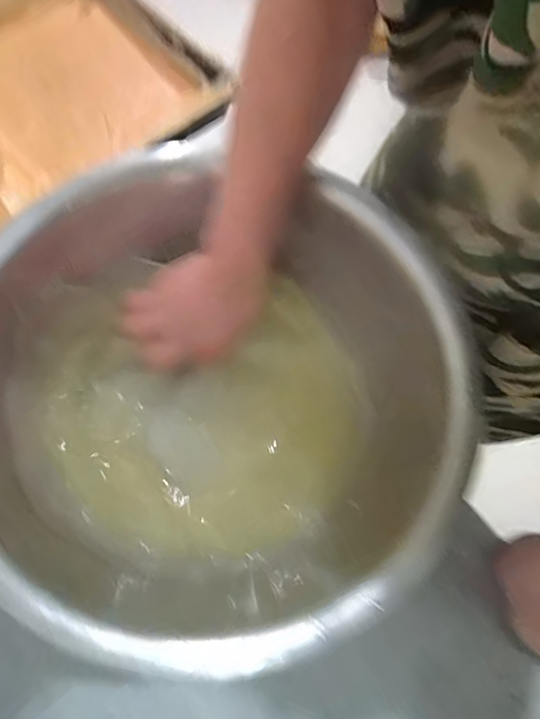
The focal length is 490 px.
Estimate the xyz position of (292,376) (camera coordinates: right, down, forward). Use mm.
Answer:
(23, 18, 540)

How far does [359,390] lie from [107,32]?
62.9 cm

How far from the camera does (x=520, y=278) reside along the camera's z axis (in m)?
0.40

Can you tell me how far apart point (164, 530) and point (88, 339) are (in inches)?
8.08

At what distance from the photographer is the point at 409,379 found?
0.52 m

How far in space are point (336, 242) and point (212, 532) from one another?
34.4 cm

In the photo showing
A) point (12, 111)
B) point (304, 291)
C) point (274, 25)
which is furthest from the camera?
point (12, 111)

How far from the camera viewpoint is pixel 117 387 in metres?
0.49

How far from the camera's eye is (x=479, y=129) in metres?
0.28

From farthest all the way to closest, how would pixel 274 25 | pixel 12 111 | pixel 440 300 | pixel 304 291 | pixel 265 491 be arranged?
pixel 12 111 → pixel 304 291 → pixel 265 491 → pixel 440 300 → pixel 274 25

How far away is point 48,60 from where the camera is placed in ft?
2.21

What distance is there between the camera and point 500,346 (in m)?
0.44

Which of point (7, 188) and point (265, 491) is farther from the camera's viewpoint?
point (7, 188)

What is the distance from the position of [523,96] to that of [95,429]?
414mm

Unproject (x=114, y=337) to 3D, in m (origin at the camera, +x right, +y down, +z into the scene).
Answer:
(-0.167, -0.023, 0.504)

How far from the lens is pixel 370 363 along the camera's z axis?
1.753 feet

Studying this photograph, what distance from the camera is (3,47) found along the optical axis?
675 mm

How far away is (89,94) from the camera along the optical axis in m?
0.65

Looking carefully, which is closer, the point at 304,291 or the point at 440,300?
the point at 440,300

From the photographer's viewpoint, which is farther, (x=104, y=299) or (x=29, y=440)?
(x=104, y=299)

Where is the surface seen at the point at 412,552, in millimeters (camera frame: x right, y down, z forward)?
(93, 129, 339)

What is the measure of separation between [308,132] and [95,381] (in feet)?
1.00

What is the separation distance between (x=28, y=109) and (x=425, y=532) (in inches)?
27.90
